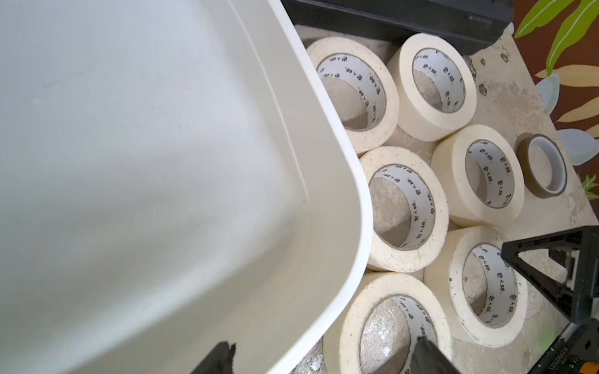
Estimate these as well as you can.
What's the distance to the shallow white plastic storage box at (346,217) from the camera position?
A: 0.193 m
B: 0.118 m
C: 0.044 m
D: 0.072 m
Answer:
A
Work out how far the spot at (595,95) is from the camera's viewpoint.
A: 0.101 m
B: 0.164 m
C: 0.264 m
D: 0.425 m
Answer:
D
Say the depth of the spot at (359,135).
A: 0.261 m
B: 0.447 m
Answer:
A
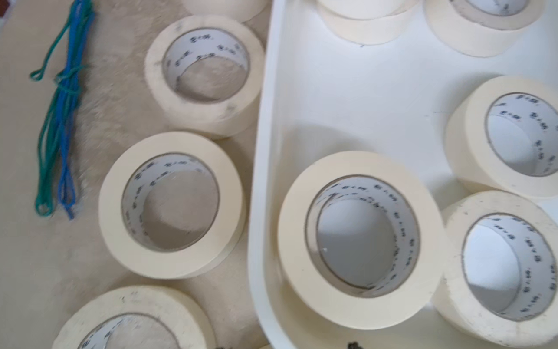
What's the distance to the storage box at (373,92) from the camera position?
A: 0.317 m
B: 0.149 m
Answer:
A
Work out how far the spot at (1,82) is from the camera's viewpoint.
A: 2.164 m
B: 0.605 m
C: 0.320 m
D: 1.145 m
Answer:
C
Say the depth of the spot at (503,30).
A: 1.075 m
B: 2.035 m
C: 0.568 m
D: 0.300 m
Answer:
D
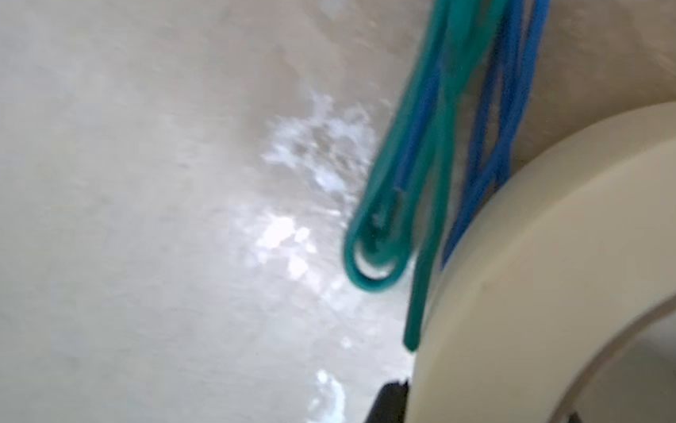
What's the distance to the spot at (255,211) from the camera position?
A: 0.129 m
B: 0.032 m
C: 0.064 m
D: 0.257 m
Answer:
A
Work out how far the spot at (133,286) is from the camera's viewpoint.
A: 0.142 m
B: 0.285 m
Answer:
A
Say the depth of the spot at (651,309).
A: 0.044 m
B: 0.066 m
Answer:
B
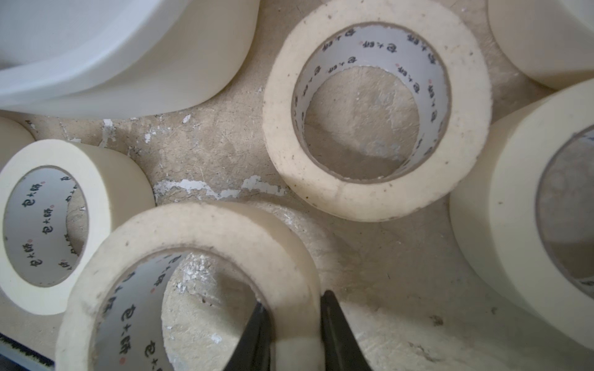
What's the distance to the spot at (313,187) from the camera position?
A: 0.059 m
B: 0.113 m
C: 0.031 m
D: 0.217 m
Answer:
B
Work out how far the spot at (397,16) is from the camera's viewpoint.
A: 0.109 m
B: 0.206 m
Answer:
A
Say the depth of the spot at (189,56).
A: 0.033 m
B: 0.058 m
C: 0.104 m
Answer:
C
